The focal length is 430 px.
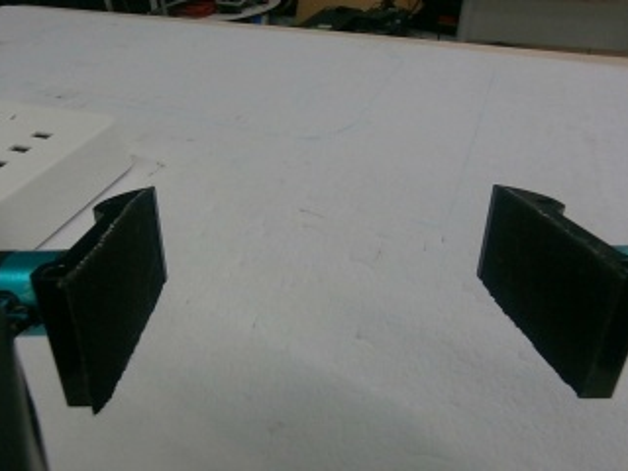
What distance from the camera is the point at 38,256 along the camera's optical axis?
78mm

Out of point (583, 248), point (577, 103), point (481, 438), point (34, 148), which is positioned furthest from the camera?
point (577, 103)

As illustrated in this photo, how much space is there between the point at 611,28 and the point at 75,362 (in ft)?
6.08

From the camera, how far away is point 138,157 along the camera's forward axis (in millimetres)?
246

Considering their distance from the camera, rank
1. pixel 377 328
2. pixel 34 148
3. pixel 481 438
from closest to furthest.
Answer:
pixel 481 438, pixel 377 328, pixel 34 148

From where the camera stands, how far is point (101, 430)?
124 millimetres

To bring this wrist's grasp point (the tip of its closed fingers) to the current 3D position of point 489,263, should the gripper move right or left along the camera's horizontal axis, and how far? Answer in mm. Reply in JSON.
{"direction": "right", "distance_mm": 40}

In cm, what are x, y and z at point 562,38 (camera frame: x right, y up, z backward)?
(85.6, 68.4, -152.2)

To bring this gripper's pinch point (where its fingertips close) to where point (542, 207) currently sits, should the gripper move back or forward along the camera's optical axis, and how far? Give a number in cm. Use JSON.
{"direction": "back", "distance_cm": 2.1}

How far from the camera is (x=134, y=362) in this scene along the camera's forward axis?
14.2 cm

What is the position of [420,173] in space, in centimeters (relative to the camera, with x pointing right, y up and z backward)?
(5.6, 3.3, -22.9)

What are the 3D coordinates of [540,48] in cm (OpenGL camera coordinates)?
(80.5, 67.0, -156.4)

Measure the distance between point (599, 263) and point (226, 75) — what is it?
32.4 centimetres

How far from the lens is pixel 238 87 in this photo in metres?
0.33

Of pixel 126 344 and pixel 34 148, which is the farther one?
pixel 34 148

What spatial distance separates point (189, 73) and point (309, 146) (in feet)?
0.54

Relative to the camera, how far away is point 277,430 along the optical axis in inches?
4.92

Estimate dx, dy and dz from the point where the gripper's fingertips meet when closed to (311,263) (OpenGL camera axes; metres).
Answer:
(-0.003, -0.005, -0.065)

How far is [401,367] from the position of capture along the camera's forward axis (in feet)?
0.46

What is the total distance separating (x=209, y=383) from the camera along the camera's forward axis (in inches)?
5.36

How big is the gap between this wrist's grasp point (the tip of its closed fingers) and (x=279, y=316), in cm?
5.2

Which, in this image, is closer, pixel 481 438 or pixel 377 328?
pixel 481 438

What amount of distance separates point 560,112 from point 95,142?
27.8 cm

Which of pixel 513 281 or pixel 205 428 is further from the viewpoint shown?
pixel 205 428

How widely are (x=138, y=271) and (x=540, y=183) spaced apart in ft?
0.66

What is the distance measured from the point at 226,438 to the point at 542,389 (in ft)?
0.32

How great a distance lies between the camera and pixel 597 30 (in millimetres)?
1468
